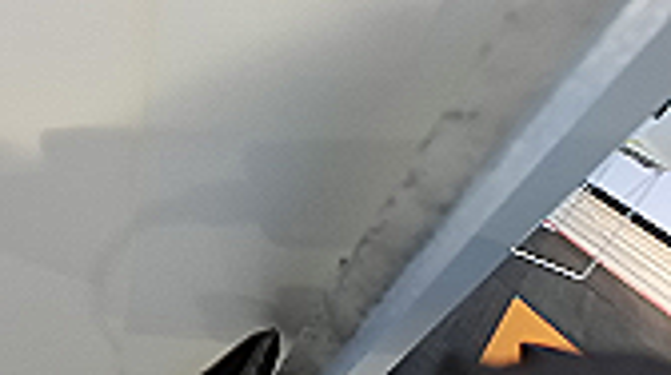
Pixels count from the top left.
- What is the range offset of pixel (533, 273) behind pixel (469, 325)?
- approximately 0.49 metres
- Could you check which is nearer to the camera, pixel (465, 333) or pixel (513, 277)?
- pixel (465, 333)
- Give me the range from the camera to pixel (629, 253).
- approximately 2.41 metres
